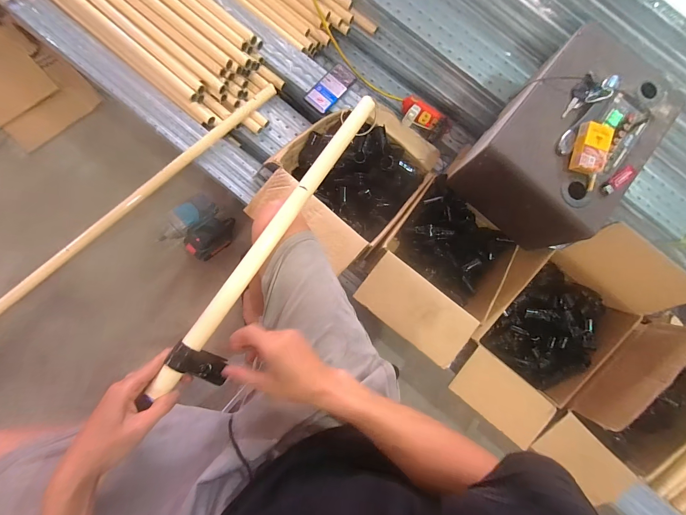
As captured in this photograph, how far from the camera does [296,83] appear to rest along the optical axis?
90.7 cm

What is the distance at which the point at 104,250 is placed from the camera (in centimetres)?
84.9

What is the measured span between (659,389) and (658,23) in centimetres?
80.6

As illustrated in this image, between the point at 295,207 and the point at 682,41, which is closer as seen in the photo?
the point at 295,207

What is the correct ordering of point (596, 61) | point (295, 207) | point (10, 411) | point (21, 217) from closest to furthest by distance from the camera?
1. point (295, 207)
2. point (596, 61)
3. point (10, 411)
4. point (21, 217)

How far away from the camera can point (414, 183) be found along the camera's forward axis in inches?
33.56

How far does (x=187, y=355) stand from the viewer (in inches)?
16.17

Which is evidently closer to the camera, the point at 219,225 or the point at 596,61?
the point at 596,61

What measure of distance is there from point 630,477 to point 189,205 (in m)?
1.276

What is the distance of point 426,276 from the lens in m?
0.793

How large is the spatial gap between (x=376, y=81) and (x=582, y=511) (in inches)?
42.61

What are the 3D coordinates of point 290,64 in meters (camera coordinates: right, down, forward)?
(-0.150, -0.550, 0.896)

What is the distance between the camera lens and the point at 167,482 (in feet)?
1.367

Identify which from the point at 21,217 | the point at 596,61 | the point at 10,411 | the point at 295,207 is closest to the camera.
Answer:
the point at 295,207

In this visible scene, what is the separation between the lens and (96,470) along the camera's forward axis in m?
0.323

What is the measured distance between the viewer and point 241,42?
81.2 centimetres

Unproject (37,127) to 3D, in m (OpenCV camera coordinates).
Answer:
(-0.890, -0.380, 0.913)

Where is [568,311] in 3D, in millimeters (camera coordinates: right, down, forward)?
(590, 141, 818)

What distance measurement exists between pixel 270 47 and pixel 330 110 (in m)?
0.248

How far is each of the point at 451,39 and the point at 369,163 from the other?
43.5cm

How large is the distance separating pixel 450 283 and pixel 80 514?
0.780m

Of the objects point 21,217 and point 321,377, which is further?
point 21,217

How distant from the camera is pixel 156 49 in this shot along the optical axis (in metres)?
0.824
